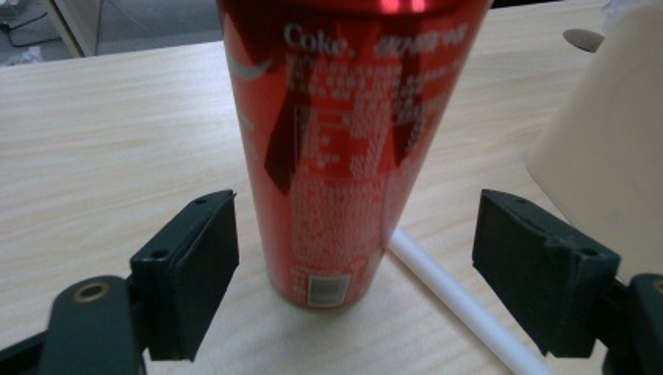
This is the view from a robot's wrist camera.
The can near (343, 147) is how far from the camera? Roughly 7.5 centimetres.
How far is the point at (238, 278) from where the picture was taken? Roughly 16.7 centimetres.
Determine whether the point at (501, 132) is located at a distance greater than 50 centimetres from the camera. No.
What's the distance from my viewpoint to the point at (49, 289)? Roughly 15.7 centimetres.
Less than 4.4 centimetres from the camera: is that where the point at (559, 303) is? No.
